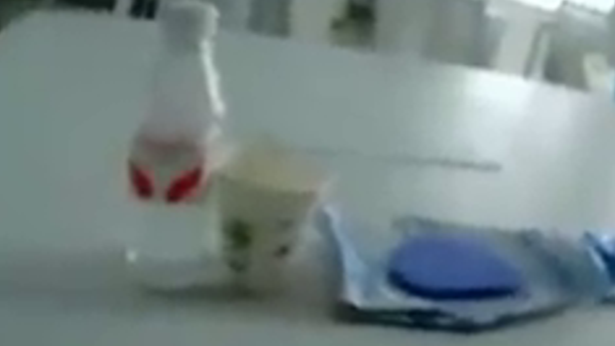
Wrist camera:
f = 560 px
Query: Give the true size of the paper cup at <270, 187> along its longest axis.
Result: Roughly 8.9 cm.
